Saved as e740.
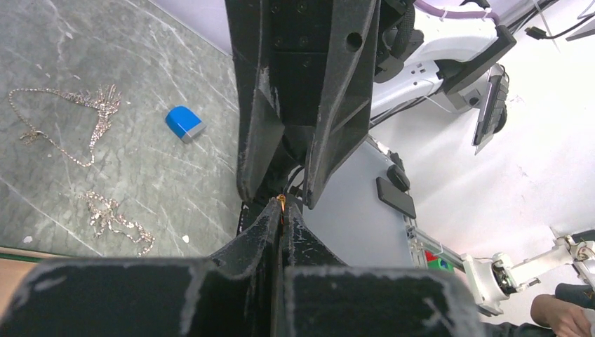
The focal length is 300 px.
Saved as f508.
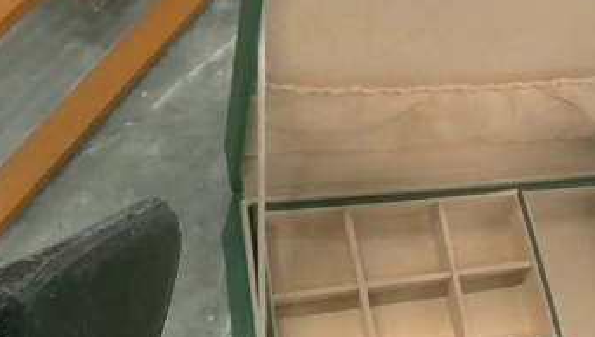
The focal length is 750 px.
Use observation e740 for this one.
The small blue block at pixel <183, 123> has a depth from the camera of 46.5 cm.
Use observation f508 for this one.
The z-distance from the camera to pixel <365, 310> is 36.8 cm.
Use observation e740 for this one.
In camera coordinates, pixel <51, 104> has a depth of 36.8 cm.
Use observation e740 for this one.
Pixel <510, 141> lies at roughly 116.9 cm from the camera.
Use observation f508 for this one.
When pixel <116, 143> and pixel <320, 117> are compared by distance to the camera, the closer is pixel <320, 117>.
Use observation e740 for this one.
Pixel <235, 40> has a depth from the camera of 14.9 cm.
